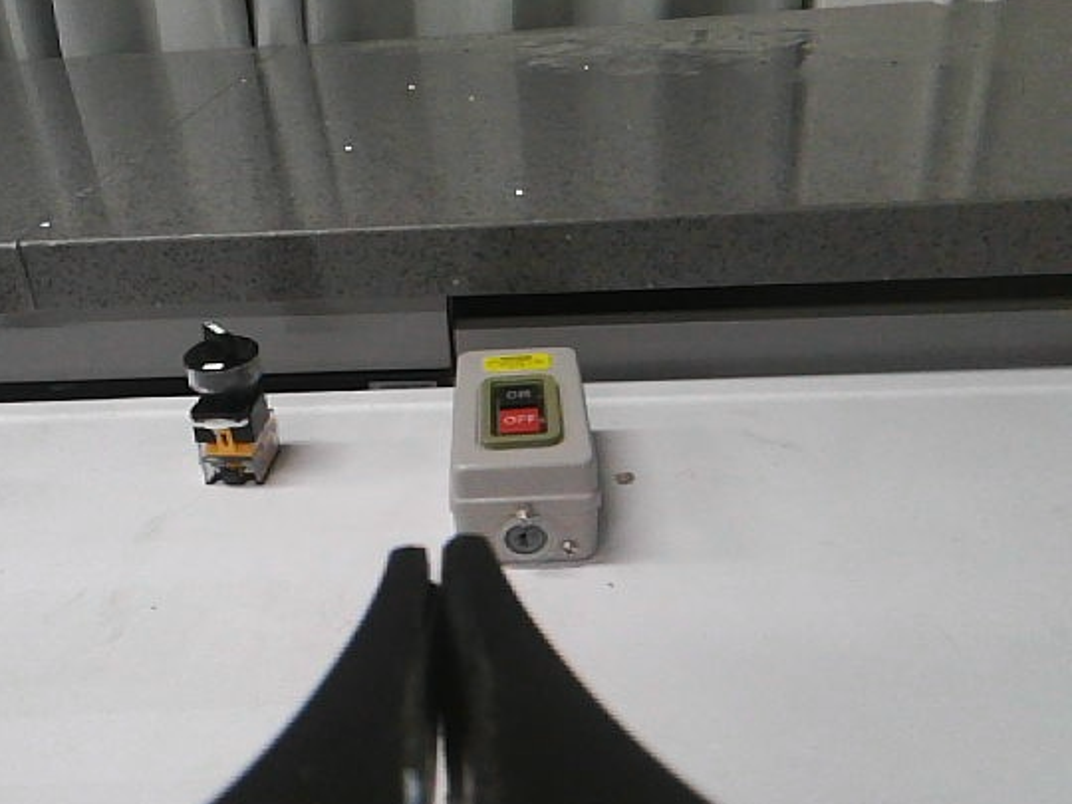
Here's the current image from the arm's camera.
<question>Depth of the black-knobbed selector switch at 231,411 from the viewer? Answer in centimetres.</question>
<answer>About 44.7cm.</answer>
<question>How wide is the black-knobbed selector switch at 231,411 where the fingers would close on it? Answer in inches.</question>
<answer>About 1.4in.</answer>
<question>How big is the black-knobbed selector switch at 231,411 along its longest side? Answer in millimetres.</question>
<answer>About 76mm.</answer>
